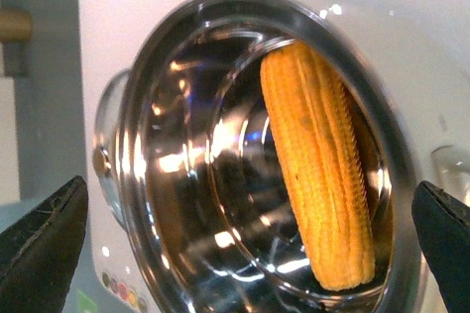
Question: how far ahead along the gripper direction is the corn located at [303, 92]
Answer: Something like 14.3 cm.

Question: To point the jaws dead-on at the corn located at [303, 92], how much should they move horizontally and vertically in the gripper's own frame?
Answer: You'd move 4.6 cm to the right and 4.8 cm down.

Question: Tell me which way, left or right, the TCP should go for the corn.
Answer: That's right.

